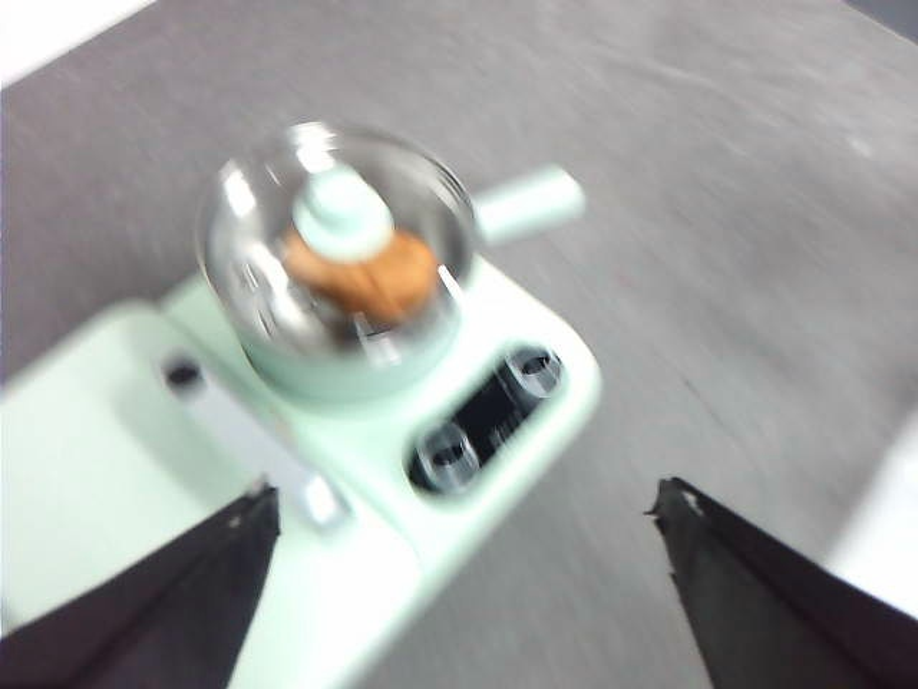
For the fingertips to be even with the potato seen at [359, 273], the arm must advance 24.5 centimeters.
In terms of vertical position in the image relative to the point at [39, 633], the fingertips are further up.
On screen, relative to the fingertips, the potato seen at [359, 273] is higher.
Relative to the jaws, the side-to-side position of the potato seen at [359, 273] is 6.2 centimeters left.
